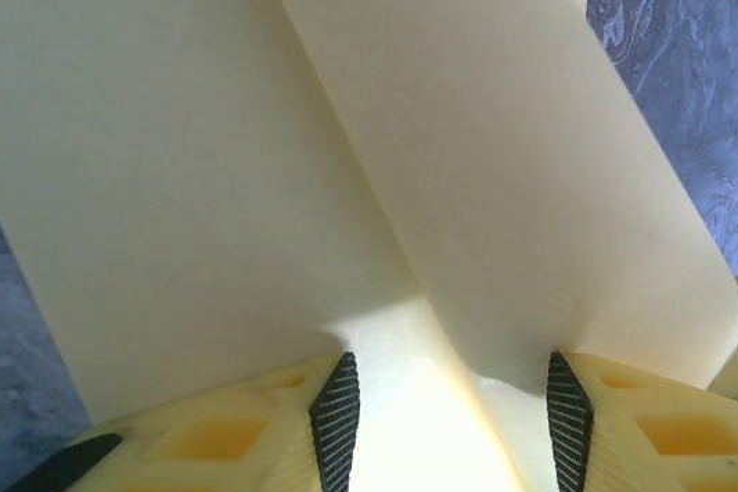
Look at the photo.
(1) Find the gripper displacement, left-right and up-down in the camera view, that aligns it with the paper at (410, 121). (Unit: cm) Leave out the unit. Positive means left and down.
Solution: (1, -4)
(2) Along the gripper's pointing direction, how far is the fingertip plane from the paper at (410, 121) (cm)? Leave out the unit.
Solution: 1
